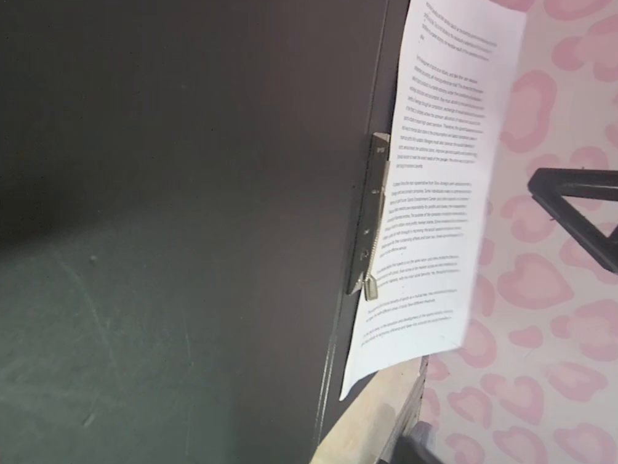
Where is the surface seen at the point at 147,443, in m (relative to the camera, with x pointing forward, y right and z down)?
(0.128, -0.053, 0.065)

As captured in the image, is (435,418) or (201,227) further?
(435,418)

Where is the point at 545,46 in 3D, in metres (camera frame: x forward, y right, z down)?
(0.577, 0.260, -0.202)

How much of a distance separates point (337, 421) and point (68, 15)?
0.313 m

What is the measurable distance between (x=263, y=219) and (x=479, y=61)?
33.7cm

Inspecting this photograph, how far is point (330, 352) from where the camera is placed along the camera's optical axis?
273mm

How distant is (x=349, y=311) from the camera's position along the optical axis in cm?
28.8

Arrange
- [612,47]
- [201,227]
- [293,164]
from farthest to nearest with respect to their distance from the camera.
[612,47] → [293,164] → [201,227]

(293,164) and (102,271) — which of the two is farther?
(293,164)

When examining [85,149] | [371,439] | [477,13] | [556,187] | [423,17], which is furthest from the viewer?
[371,439]

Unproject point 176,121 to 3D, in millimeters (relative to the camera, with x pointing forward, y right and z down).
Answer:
(111, -37, -29)

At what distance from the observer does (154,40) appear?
0.321 feet

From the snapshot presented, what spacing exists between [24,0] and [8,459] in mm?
96

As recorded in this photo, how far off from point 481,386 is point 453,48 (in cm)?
51.7

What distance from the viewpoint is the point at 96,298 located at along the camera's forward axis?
0.098m

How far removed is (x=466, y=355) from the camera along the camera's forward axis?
0.719 m

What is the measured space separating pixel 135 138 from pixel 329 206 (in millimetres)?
133

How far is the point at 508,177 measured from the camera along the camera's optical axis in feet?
2.069

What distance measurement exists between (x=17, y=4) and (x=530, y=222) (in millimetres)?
656

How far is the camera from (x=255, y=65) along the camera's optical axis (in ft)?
0.458

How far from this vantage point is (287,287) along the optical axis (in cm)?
19.8

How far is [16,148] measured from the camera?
7.1 centimetres

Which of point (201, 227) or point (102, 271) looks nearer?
point (102, 271)
